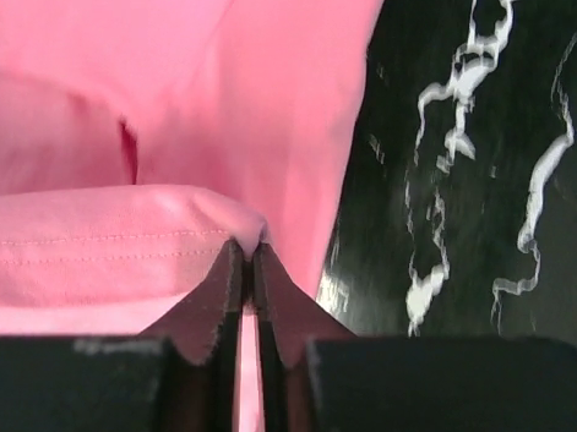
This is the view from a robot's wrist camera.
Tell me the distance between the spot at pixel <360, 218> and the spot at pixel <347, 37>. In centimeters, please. 7.8
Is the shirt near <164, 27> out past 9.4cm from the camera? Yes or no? yes
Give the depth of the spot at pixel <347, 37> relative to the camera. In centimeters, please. 19.1
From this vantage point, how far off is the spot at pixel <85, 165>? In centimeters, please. 21.2
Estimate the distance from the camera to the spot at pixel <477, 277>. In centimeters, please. 22.0
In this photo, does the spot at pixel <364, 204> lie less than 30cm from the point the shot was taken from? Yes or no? yes
